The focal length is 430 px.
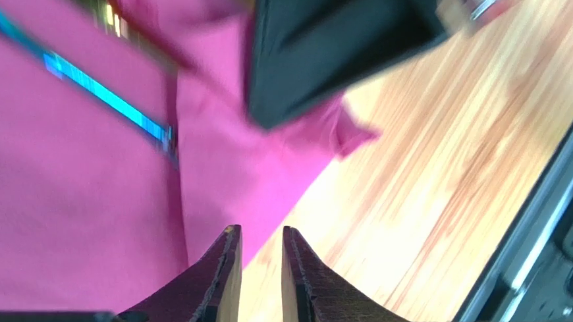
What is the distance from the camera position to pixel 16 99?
140 mm

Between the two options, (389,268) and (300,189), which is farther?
(389,268)

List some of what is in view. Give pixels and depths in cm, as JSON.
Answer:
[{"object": "napkin", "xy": [34, 179], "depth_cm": 14.7}, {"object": "slim shiny utensil", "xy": [103, 95], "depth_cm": 15.5}]

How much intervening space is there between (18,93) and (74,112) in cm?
1.9

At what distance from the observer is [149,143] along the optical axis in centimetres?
16.6

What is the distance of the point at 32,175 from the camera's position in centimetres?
14.6

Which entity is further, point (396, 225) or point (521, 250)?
point (521, 250)

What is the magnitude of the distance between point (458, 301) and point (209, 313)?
0.262 metres

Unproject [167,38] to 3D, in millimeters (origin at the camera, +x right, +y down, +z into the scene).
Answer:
(-44, -45, 159)

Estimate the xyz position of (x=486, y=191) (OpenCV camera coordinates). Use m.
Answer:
(0.131, 0.021, 0.286)

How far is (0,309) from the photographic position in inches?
5.89

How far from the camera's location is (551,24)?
291 mm

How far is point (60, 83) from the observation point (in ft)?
0.482

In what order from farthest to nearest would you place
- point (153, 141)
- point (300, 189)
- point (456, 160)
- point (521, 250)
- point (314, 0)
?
point (521, 250)
point (456, 160)
point (300, 189)
point (153, 141)
point (314, 0)

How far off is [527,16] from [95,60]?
25.7cm

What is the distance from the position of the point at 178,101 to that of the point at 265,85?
0.119 feet

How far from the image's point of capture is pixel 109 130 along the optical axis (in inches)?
6.20

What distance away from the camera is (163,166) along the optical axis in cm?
17.0
